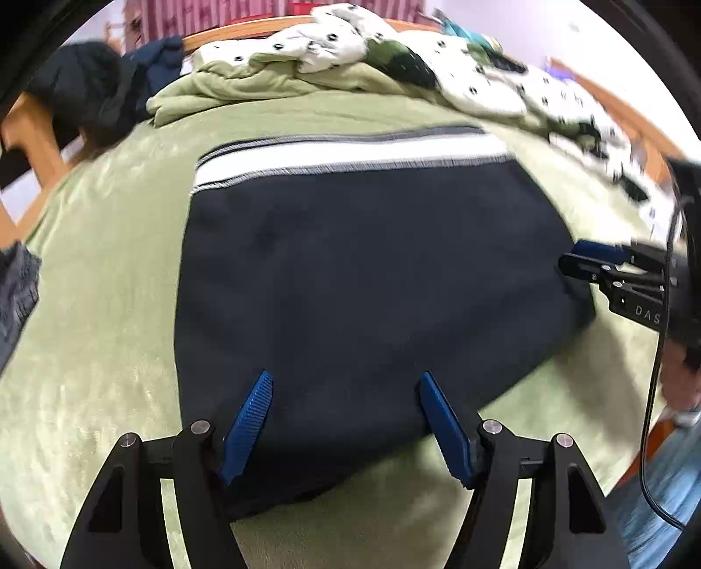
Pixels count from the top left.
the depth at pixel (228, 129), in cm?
Its depth is about 38.3 cm.

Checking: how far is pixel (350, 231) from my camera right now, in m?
Estimated at 0.180 m.

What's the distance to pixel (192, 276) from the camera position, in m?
0.165 m from the camera.

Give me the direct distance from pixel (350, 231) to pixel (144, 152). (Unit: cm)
It's about 52.7 cm.

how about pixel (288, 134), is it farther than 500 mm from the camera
no

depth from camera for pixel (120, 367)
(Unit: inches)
Estimated at 5.9 in.

